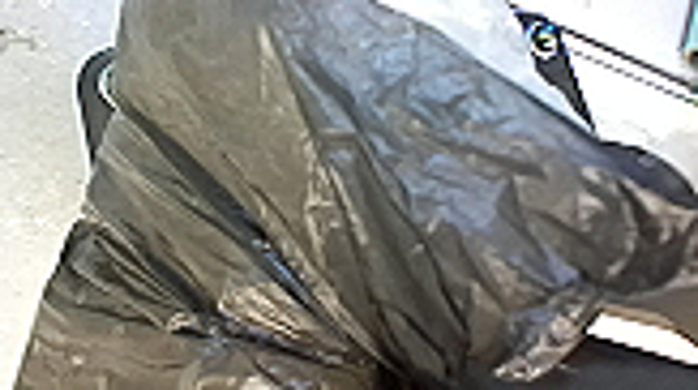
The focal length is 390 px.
Input: Measure how far point 169,276 and point 314,229 are from each other. (in millimeters) Roughly is fine. Leave out the unit.
Output: 59
Input: Say which is more distant from the camera: point 49,130 or point 314,229.
Output: point 49,130
Input: How far is point 134,255 from where the picture was taken? (in millimeters) Roughly is fine. Leave out the unit.
Output: 149
Input: Is it more than 90 mm from the camera to point 109,302? Yes or no?
Output: Yes.
Input: For this image, is point 169,276 less than 100 mm away from the camera? Yes or no?
Output: No.
Input: the camera and point 276,310 less than 300 mm apart? Yes or no?
Output: Yes.
Input: For this image, determine the depth of point 327,289. (in millimeters) Roughly is fine. Leave out the unit.
Output: 131
